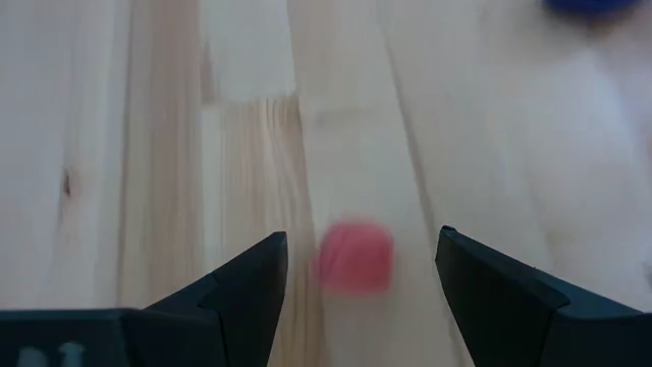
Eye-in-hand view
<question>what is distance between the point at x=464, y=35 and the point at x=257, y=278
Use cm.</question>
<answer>Roughly 14.3 centimeters.</answer>
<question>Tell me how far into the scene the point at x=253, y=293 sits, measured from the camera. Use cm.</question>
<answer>Maybe 7.3 centimeters.</answer>
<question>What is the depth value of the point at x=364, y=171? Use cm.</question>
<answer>Depth: 13.5 centimeters.</answer>
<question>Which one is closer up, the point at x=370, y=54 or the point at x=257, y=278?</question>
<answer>The point at x=257, y=278, I think.</answer>
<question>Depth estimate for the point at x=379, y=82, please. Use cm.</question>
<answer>The camera is 14.7 centimeters from the point at x=379, y=82.</answer>
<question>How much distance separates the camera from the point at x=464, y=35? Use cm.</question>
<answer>Somewhere near 15.2 centimeters.</answer>
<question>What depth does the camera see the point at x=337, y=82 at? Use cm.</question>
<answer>Roughly 14.8 centimeters.</answer>
